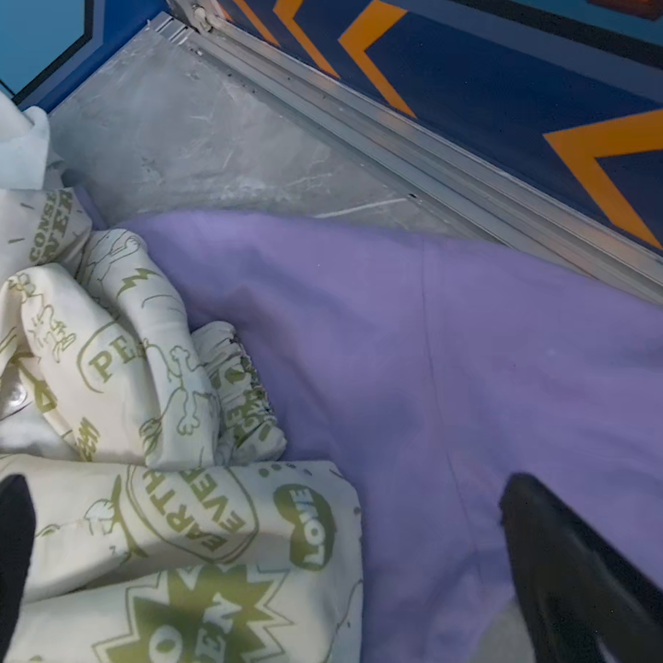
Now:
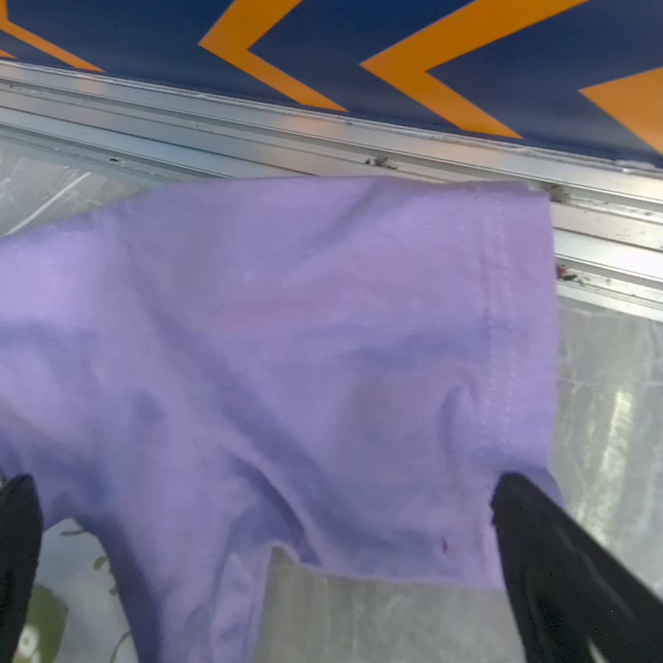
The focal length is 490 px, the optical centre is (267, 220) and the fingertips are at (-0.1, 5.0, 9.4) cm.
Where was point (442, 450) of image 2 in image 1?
out of view
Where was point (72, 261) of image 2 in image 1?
[384, 265]
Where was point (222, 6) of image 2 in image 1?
[600, 117]
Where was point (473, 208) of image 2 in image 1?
out of view
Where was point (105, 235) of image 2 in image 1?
[423, 259]
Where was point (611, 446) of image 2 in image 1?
out of view
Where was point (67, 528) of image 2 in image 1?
[333, 469]
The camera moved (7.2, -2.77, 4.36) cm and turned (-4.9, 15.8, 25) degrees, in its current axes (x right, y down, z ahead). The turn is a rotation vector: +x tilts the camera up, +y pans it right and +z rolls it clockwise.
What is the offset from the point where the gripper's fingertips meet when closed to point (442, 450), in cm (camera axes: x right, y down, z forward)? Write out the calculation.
Same point in image 1: out of view, so can't triangulate
Depth by eye ≈ 15.4 cm
Right of the camera ≈ 5.5 cm
Down from the camera ≈ 6.8 cm
From the fingertips = (right, down, depth) - fingertips = (5.5, 6.8, 15.4) - (-0.1, 5.0, 9.4) = (5.6, 1.8, 6.0) cm
Between the fingers? no
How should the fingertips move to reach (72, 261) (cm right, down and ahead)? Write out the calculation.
Same point in image 1: (384, 265)
Lens distortion: small
Without the rotation = (384, 265) rotated by (4.9, -15.8, -25) degrees = (250, 200)
Parallax in x = 250 - 72 = 178 px
Pixels from centre = 250 - 267 = -17 px
Depth = (focal length × move right - pixels from centre × move ahead) / parallax = (490 × 7.2 - (-17) × 4.36) / 178 = (3528 - (-74.12)) / 178 = 3602.12 / 178 = 20.2 cm
Right of the camera = (x - centre x) × depth / focal length = (72 - 267) × 20.2 / 490 = -8.0 cm
Down from the camera = (y - centre y) × depth / focal length = (261 - 220) × 20.2 / 490 = 1.7 cm
From the fingertips = (right, down, depth) - fingertips = (-8.0, 1.7, 20.2) - (-0.1, 5.0, 9.4) = (-7.9, -3.3, 10.8) cm
Between the fingers? no
